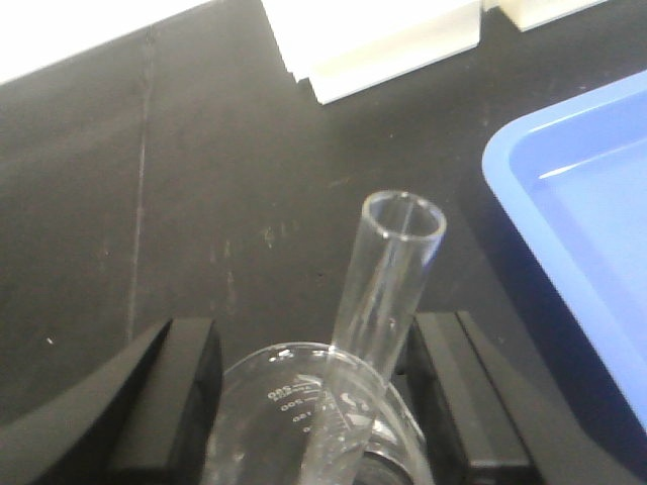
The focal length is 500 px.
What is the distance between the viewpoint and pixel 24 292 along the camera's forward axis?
1.243ft

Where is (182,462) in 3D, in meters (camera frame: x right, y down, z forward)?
(-0.021, 0.038, 0.080)

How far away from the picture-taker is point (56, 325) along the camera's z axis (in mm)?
347

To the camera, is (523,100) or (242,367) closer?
(242,367)

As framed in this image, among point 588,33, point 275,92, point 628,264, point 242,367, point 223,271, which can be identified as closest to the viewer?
point 242,367

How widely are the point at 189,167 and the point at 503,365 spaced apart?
35.6cm

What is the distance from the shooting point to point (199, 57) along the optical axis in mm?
527

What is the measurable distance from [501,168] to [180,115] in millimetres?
307

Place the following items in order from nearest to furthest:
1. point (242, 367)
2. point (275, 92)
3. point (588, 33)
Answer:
1. point (242, 367)
2. point (588, 33)
3. point (275, 92)

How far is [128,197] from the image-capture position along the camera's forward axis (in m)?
0.413

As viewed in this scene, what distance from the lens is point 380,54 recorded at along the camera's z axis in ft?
1.153

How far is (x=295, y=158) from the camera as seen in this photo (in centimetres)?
37.7

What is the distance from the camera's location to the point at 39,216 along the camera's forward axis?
435mm

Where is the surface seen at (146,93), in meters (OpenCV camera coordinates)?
(-0.171, -0.134, 0.513)

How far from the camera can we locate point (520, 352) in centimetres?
23.7

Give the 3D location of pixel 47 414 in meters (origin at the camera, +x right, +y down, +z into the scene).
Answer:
(-0.040, 0.029, 0.076)

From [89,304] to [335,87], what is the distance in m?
0.236

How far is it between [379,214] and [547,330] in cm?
17.4

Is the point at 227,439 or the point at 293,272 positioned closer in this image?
the point at 227,439

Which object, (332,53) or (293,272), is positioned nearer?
(293,272)

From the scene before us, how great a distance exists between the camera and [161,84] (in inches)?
20.29

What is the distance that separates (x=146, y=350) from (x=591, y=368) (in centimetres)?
20.6

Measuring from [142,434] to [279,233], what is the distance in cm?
25.4
